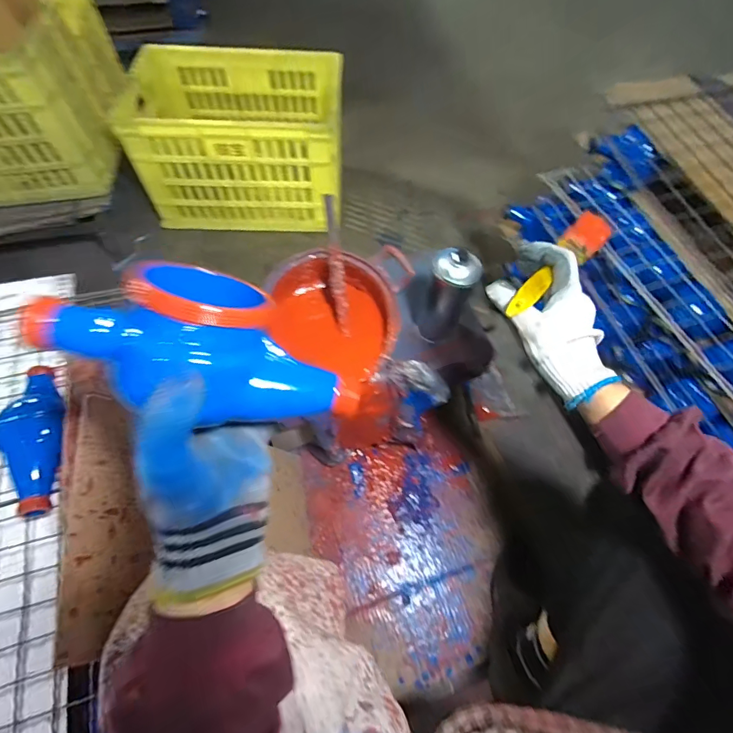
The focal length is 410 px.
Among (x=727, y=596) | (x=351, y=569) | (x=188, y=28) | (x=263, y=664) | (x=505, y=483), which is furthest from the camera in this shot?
(x=188, y=28)

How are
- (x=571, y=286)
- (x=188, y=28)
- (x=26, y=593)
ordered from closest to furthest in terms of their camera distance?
(x=571, y=286)
(x=26, y=593)
(x=188, y=28)

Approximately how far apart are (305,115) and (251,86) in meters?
0.163

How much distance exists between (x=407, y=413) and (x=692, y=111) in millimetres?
673

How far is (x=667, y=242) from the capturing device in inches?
25.92

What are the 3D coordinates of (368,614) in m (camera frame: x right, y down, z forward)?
(0.004, 0.438, 0.723)

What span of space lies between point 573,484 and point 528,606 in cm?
32.6

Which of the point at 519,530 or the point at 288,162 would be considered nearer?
the point at 519,530

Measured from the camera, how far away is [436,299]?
632mm

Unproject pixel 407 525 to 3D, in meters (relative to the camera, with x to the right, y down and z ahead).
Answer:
(0.080, 0.307, 0.788)

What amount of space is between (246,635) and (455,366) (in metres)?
0.520

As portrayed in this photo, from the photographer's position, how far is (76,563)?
0.399m

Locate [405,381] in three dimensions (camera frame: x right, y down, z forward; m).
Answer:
(0.061, 0.024, 0.641)

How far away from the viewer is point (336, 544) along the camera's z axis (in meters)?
0.765

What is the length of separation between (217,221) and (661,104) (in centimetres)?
104.0

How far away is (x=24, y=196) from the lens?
3.255 ft

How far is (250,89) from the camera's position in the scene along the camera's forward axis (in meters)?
1.173

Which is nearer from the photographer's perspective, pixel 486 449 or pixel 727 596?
pixel 727 596

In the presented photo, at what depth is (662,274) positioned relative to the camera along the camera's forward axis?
2.069 ft

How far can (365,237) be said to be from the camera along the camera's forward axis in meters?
1.192

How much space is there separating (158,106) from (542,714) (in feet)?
5.068

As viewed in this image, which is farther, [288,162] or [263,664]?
[288,162]

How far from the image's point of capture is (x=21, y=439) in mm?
485
